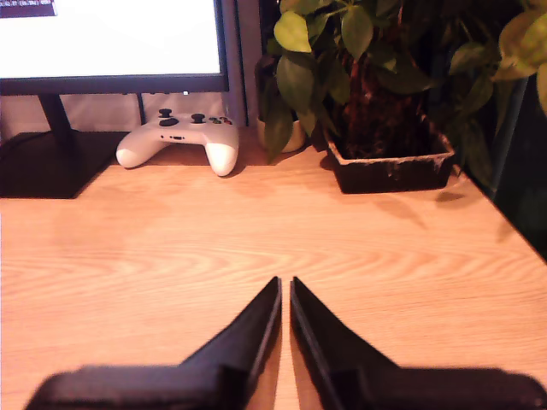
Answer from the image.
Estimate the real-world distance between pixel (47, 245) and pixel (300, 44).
30.8 centimetres

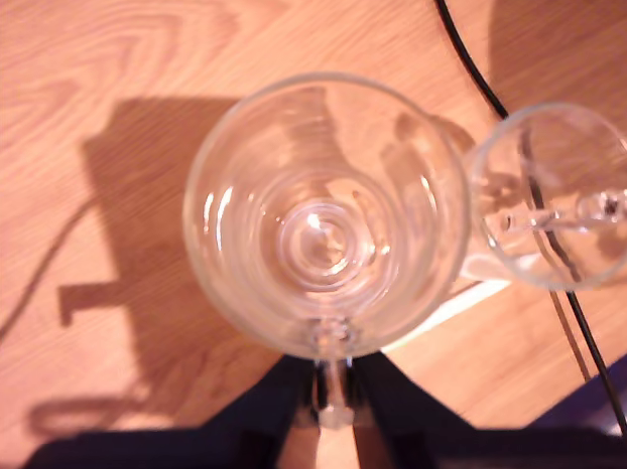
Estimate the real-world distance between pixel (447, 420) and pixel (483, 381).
19.4 centimetres

